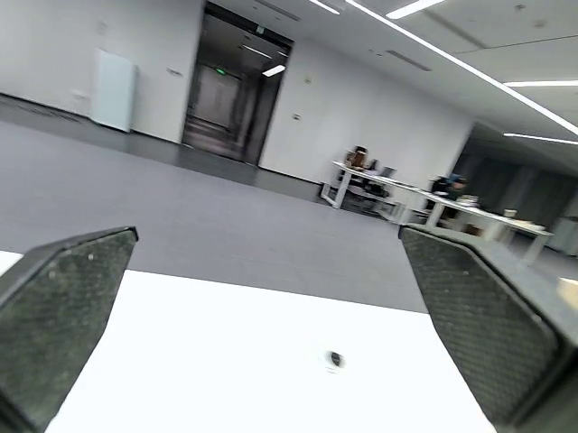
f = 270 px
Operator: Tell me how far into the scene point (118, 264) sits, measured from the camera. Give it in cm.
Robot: 8.8
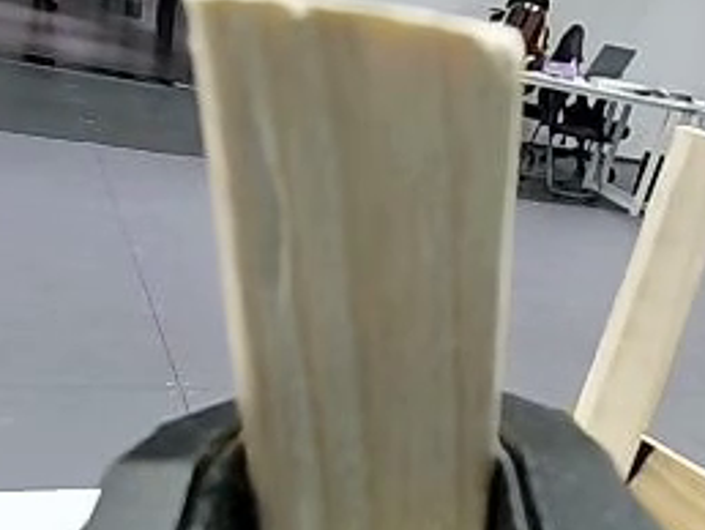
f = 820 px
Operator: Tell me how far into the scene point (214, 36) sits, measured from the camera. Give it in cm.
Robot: 6.7
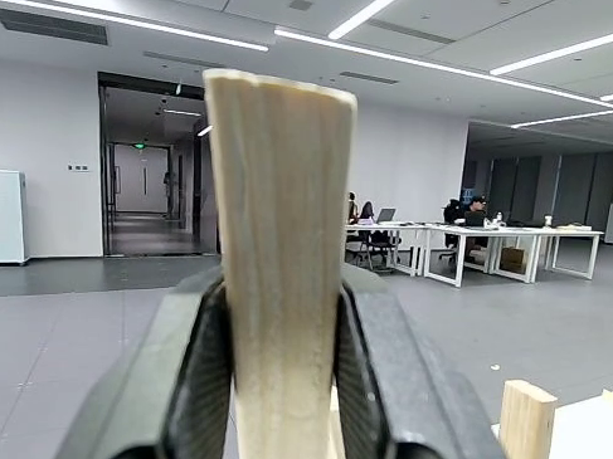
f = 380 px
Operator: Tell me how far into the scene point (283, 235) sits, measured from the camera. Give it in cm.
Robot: 7.2
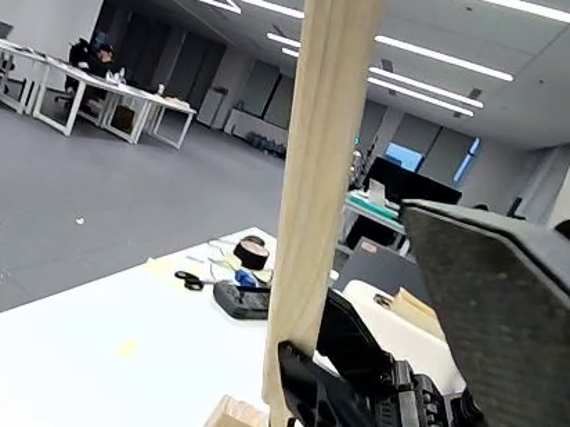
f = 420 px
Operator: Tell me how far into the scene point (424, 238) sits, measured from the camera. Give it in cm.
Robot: 9.2
